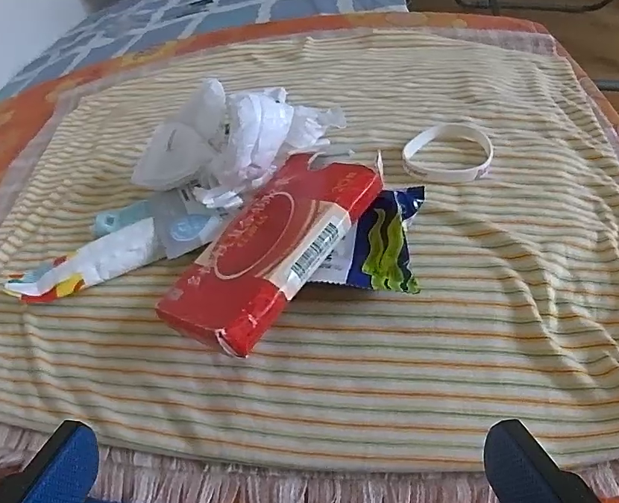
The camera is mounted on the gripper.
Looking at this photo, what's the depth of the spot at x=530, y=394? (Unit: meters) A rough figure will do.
Somewhere near 0.21 m.
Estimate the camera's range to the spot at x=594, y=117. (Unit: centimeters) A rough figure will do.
The spot at x=594, y=117 sits about 34 cm away.
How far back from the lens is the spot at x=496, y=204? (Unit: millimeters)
Approximately 294 mm.
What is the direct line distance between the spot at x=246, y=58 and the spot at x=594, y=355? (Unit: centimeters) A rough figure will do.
About 47 cm apart.
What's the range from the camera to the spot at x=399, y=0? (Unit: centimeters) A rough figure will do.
Around 67 cm.
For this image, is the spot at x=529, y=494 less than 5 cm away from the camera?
No.
